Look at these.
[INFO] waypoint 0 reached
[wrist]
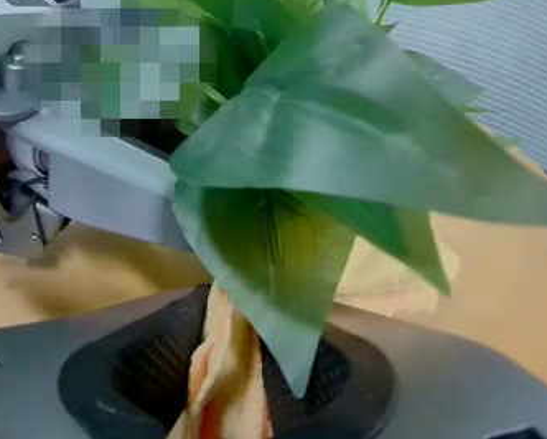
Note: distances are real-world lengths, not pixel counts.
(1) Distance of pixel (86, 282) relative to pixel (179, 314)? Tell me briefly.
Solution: 12.6 centimetres
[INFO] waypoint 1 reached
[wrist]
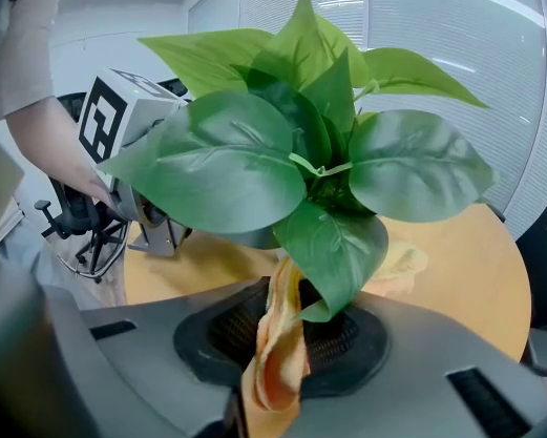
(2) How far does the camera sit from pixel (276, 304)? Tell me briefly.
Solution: Estimated at 10.6 centimetres.
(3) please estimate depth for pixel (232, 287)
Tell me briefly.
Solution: Estimated at 9.5 centimetres.
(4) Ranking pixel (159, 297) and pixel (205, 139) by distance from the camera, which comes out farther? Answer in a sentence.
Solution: Pixel (159, 297), it's more distant.
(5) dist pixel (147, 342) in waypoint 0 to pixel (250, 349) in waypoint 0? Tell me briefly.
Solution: 4.9 centimetres or so.
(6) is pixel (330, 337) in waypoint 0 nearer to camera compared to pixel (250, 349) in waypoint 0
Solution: yep
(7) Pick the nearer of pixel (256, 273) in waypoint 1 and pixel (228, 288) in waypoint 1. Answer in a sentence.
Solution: The closer one is pixel (228, 288) in waypoint 1.
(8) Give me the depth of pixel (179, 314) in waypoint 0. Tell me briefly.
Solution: Around 8.9 centimetres.
